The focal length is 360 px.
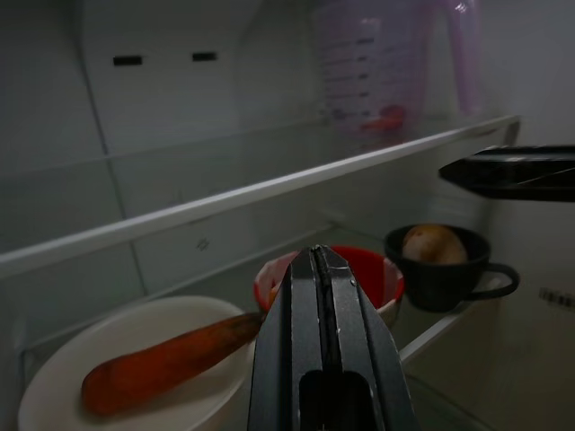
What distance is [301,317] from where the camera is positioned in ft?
0.246

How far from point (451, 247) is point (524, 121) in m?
0.138

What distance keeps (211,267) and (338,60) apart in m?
0.306

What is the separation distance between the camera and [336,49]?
307 millimetres

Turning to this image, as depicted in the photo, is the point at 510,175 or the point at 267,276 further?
the point at 267,276

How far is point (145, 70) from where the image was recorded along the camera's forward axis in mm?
393

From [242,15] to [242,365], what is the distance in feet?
1.285

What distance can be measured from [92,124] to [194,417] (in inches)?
11.97

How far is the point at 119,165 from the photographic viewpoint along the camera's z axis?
0.399 metres

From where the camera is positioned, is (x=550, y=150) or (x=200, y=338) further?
(x=200, y=338)

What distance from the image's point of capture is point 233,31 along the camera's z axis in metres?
0.435

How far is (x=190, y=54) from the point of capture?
0.415 meters

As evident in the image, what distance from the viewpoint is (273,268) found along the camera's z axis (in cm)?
35.3

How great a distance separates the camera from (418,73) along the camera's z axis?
30.2 centimetres

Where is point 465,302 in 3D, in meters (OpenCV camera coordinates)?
(0.177, 0.085, 0.356)

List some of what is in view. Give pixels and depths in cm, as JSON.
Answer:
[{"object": "potato", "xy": [434, 242], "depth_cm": 35.7}, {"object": "purple measuring jug", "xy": [386, 71], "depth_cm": 30.0}]

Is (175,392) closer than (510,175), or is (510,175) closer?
(510,175)

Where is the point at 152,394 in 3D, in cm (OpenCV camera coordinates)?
(-9.8, 12.8, 25.7)
